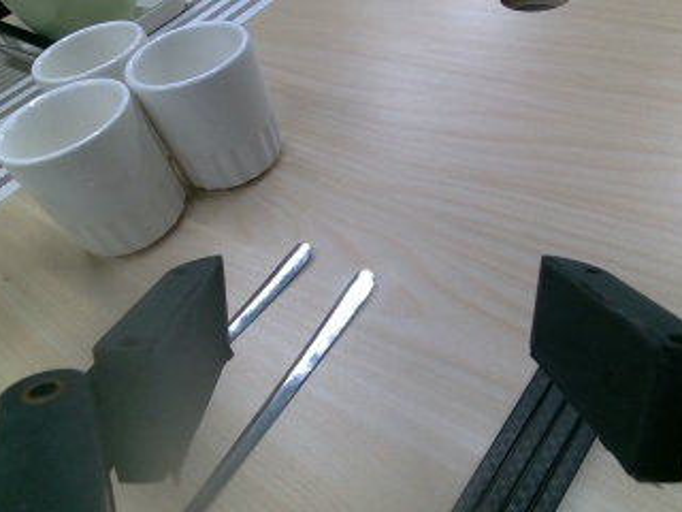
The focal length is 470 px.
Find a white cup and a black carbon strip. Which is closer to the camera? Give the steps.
White cup: pixel (75, 148), depth: about 18.9 cm
Black carbon strip: pixel (533, 457), depth: about 14.7 cm
Compare the depths: 14.7 < 18.9
Answer: black carbon strip
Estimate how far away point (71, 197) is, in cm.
20.4
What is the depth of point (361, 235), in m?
0.220
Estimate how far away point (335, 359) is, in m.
0.182
